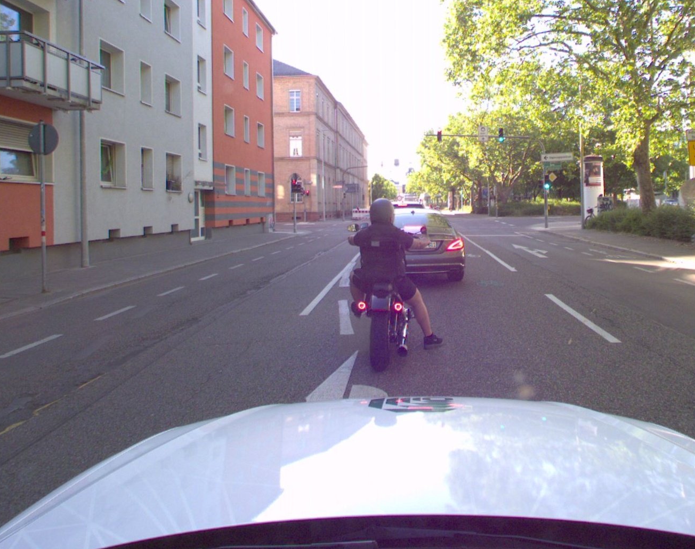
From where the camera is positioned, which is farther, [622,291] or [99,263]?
[99,263]

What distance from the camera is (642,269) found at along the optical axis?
1107 cm

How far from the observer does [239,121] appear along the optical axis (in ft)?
84.4

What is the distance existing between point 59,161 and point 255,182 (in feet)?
50.9

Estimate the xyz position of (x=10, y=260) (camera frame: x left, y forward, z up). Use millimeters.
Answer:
(7164, 12130, 388)

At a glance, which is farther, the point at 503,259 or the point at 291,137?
the point at 291,137

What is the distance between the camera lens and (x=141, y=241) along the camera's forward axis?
17.4m

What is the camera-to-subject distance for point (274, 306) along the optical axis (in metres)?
8.29

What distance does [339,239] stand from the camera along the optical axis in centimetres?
2409

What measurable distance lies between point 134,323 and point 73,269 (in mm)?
7046

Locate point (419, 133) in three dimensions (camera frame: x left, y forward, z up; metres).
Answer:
(-10.77, 72.60, 20.23)

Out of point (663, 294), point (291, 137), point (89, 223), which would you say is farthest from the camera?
point (291, 137)

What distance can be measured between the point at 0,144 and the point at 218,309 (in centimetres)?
725

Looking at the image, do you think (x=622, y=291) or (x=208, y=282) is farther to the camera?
(x=208, y=282)

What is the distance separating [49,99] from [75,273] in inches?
157

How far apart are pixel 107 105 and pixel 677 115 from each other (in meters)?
21.6

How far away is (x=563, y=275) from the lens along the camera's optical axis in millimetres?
10362

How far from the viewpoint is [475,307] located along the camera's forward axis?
7444 mm

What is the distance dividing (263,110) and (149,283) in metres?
20.1

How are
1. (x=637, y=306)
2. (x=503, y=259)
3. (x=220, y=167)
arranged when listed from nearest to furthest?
(x=637, y=306)
(x=503, y=259)
(x=220, y=167)

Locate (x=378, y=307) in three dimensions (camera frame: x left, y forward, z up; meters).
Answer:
(-0.30, 4.63, -0.27)

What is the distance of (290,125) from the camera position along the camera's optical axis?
4815 centimetres

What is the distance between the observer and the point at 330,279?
11.1 metres
